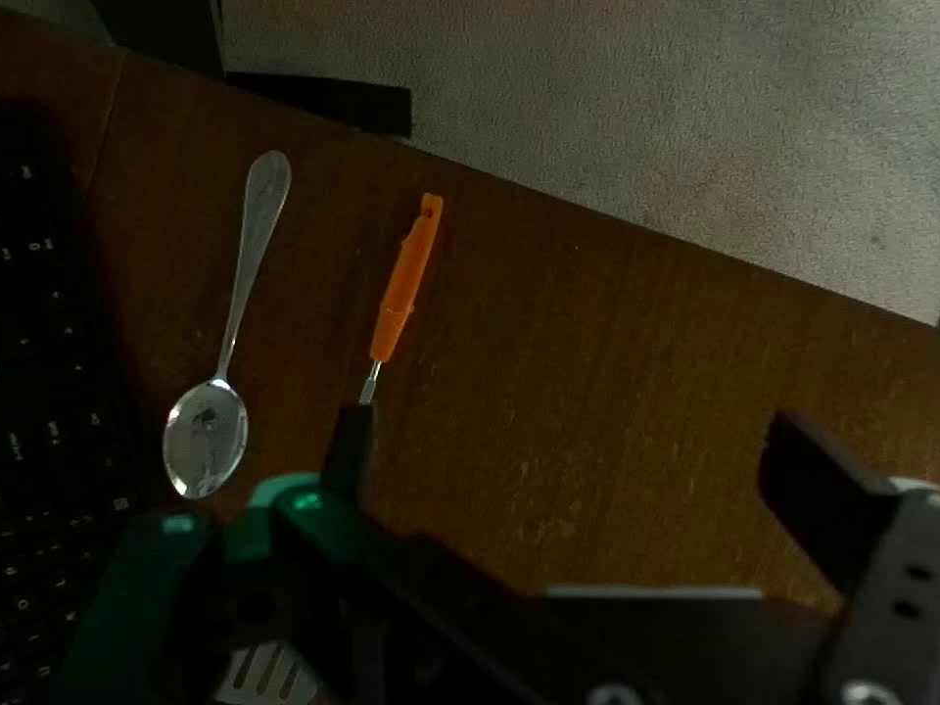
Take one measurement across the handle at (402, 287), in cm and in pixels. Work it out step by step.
Physical size ~ 10.4 cm
Endpoints: (378, 361), (434, 194)
Size in the image = sqrt((434 - 378)**2 + (361 - 194)**2) = 176 px
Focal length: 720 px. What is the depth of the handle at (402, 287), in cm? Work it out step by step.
Depth = focal length * physical size / size in the image = 720 * 10.4 / 176 = 42.5 cm
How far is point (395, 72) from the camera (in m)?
1.178
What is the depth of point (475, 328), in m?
0.446
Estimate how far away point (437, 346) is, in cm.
44.1
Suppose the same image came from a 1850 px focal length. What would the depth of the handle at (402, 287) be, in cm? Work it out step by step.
Depth = focal length * physical size / size in the image = 1850 * 10.4 / 176 = 109.3 cm
